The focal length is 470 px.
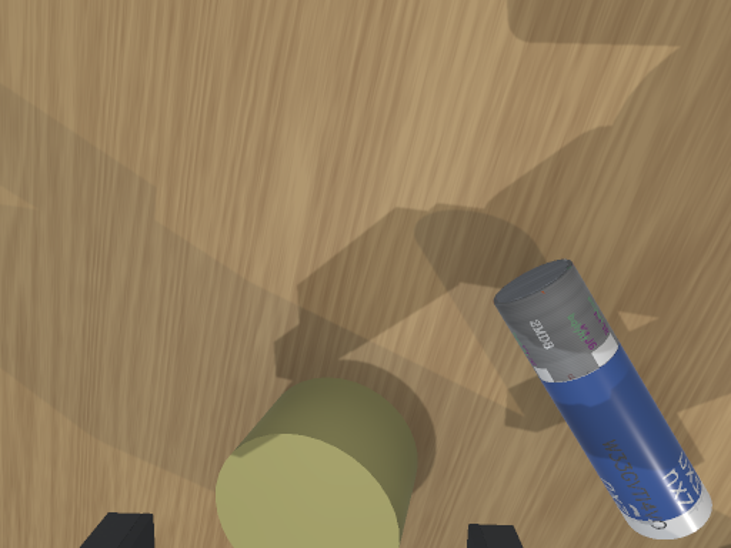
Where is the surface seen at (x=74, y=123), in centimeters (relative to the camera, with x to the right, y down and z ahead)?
(-9.3, -4.8, 15.0)

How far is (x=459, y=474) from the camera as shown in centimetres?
14.6

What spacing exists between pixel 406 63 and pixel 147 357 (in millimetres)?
130

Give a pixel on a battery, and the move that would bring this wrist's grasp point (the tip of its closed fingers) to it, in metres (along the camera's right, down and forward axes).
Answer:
(604, 400), offset (0.067, -0.028, 0.008)

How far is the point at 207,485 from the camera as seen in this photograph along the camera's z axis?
0.574ft

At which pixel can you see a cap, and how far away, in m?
(320, 471), 0.120 m

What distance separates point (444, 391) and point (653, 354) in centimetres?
5.7

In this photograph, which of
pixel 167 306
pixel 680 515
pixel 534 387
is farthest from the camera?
pixel 167 306

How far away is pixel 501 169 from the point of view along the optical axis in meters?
0.121

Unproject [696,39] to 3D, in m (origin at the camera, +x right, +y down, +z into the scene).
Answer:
(0.073, -0.052, 0.104)

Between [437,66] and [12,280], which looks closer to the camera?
[437,66]

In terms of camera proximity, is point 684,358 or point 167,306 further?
point 167,306

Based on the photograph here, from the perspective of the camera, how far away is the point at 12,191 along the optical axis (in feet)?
0.535

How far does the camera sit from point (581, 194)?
4.62 inches

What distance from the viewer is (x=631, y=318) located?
0.122 metres

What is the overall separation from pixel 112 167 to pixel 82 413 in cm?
9.8

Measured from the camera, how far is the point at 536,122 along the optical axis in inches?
4.56

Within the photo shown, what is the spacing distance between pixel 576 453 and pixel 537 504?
0.071 ft

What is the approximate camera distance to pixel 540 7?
0.359 feet
